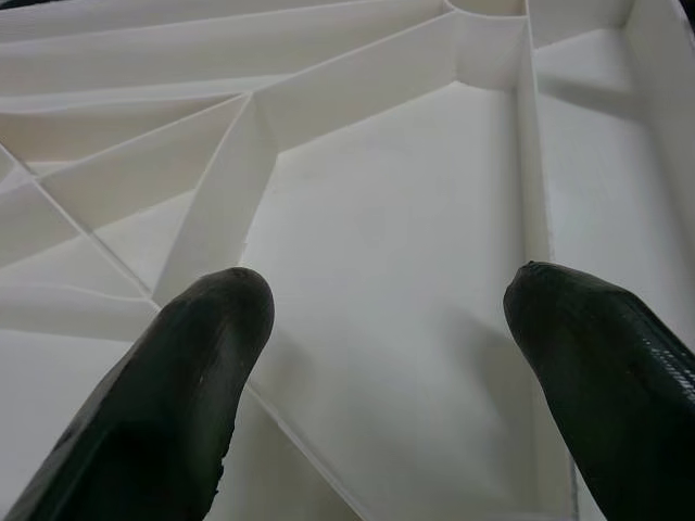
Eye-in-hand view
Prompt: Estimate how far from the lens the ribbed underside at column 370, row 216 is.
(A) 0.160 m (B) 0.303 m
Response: A

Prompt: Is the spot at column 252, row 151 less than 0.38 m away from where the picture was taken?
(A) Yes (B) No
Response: A

